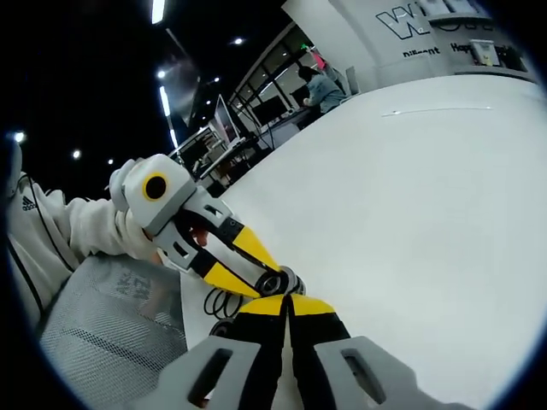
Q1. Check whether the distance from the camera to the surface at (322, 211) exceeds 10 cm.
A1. yes

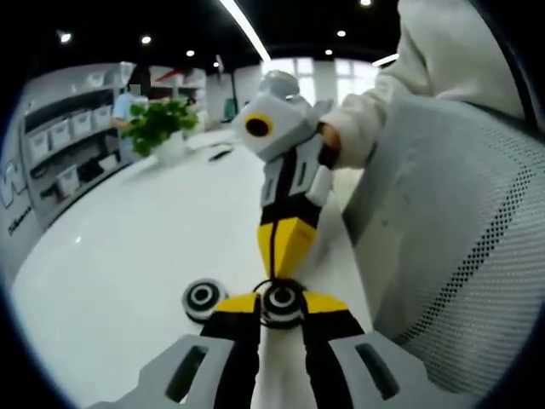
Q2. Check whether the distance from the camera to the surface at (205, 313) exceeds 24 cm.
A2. no

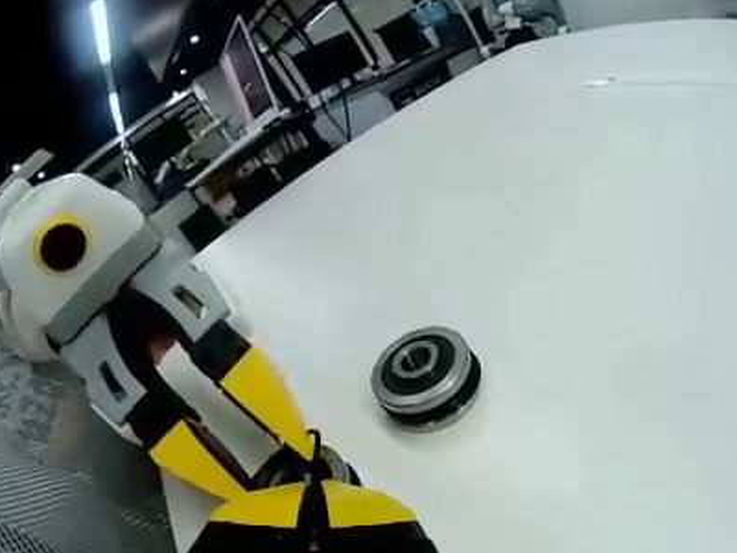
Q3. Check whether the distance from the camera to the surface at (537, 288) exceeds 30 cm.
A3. no

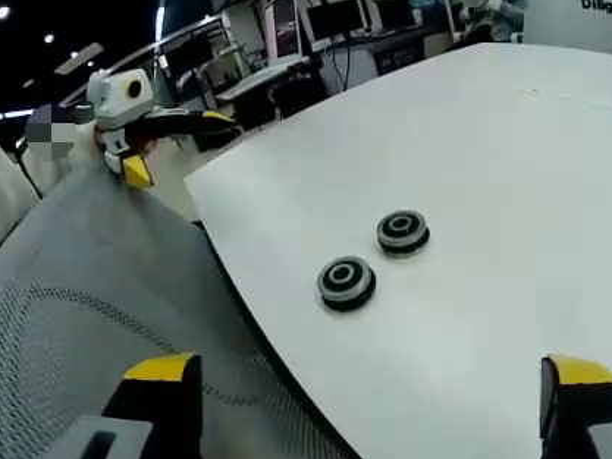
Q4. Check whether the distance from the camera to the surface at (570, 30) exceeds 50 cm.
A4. yes

